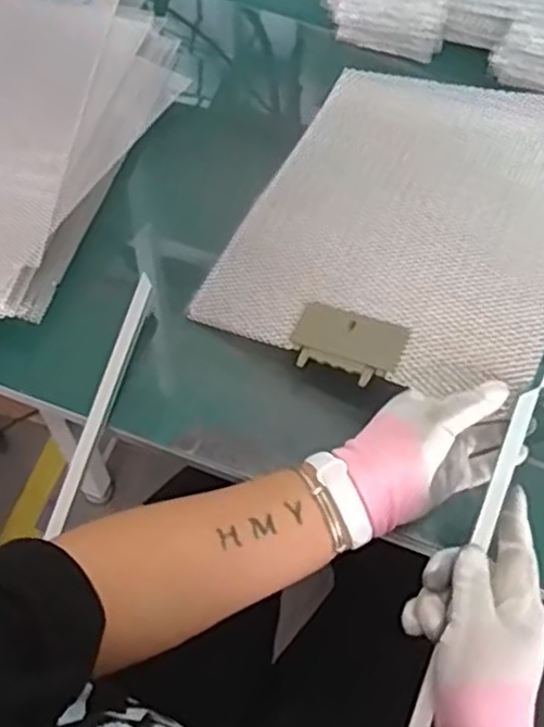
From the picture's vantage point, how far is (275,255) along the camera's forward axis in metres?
0.644

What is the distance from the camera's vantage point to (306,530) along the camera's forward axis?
484 millimetres

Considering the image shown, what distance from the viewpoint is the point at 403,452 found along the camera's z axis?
500 mm

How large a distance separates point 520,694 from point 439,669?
4.7 cm

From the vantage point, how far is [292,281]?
623mm

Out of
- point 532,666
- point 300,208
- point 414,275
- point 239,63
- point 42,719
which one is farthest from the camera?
point 239,63

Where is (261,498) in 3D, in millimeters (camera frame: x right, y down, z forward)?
(-8, 86, 481)

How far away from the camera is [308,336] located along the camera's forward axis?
0.584 metres

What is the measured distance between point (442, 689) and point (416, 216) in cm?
37.3

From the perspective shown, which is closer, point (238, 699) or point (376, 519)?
point (376, 519)

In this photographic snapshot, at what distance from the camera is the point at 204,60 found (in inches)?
46.84

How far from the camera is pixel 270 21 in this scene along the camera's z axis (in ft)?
3.659

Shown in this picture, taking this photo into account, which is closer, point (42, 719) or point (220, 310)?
point (42, 719)

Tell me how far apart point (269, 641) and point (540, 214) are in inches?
18.51

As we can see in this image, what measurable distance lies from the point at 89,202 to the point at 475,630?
45.3 cm

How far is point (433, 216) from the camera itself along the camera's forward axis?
0.639 metres

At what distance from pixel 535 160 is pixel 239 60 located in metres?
0.643

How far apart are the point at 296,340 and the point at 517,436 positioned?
0.177 metres

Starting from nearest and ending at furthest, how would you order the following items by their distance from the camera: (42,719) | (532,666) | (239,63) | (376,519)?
(42,719)
(532,666)
(376,519)
(239,63)

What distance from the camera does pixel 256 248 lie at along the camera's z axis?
25.61 inches

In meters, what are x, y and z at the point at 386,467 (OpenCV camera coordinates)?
(0.075, 0.069, 0.497)

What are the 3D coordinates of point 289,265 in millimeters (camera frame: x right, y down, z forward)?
(14, -84, 635)

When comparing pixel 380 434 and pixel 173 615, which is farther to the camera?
pixel 380 434
